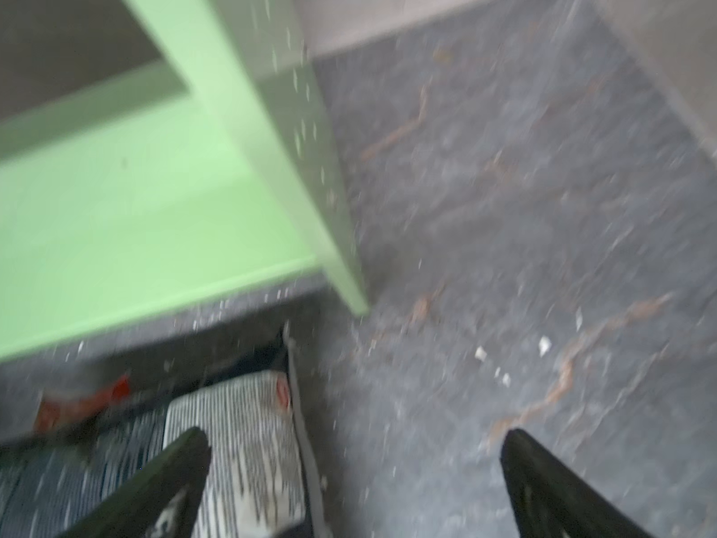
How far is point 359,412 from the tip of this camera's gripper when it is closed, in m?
0.16

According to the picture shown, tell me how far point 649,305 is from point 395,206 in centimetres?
21.5

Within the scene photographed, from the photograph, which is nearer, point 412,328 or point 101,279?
point 101,279

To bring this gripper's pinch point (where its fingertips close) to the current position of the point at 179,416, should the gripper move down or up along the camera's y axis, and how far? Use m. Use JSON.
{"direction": "down", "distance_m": 0.026}

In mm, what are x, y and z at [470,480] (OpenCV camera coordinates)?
(80, 141, 214)

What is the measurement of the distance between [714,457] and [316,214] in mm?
289

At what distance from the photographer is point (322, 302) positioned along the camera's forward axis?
0.919 feet

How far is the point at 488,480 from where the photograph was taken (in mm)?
212

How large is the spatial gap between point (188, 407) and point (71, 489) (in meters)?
0.06

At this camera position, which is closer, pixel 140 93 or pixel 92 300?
pixel 92 300

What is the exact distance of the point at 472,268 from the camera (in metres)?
0.26

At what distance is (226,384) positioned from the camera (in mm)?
179

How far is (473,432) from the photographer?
223 millimetres

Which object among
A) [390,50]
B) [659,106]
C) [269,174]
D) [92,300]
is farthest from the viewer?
[390,50]

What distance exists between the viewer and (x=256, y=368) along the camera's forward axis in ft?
0.62

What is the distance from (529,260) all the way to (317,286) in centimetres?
19.0

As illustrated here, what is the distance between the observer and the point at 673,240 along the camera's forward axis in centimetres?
24.1

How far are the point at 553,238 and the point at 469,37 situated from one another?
254 mm

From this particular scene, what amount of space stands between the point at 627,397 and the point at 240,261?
0.896ft

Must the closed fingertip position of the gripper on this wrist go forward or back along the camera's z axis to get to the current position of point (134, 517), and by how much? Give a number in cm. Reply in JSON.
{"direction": "back", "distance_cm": 3.2}

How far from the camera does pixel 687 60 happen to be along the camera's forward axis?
29.5 cm

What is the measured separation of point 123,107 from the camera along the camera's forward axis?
0.749 ft

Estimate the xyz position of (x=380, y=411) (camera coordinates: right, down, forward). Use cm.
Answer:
(1.8, 10.6, 24.0)

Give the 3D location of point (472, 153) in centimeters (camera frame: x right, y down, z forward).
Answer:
(11.5, -10.8, 30.2)

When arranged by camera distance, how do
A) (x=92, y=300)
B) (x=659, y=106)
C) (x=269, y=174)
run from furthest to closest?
(x=659, y=106)
(x=92, y=300)
(x=269, y=174)

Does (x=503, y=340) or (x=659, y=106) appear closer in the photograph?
(x=503, y=340)

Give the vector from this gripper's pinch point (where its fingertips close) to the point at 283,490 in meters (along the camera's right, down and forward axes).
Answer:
(-0.038, 0.061, 0.067)
